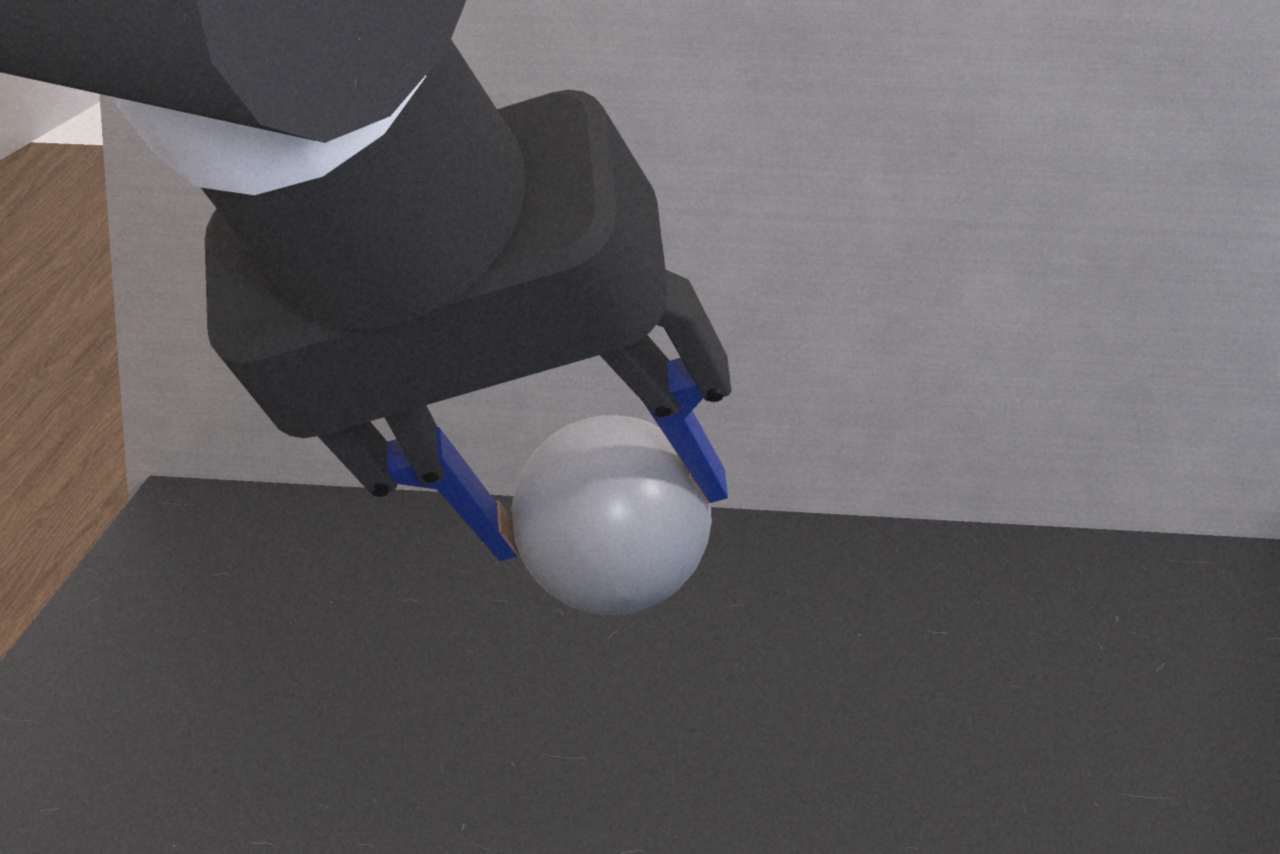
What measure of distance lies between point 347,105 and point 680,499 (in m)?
0.256

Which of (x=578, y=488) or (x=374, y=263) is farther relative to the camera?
(x=578, y=488)

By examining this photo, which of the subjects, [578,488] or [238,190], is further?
[578,488]

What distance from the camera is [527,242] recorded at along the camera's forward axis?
1027mm

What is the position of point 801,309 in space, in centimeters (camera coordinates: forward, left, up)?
(191.0, -7.5, 5.5)

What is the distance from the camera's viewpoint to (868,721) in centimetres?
173.4

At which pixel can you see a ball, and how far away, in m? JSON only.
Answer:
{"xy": [609, 516], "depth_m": 1.138}

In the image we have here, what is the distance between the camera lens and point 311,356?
1.044m

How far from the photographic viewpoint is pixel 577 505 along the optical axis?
1.140 metres

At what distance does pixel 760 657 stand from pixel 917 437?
176mm

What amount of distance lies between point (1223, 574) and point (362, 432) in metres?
0.826

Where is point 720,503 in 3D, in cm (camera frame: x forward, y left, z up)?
(195.4, -3.8, -3.6)

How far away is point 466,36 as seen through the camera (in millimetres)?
1893

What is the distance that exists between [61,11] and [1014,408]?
1054 millimetres

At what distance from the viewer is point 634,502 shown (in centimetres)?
113.9

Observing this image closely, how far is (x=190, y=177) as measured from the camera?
3.206ft

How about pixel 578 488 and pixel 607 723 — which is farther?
pixel 607 723

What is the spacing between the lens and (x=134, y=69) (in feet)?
2.966
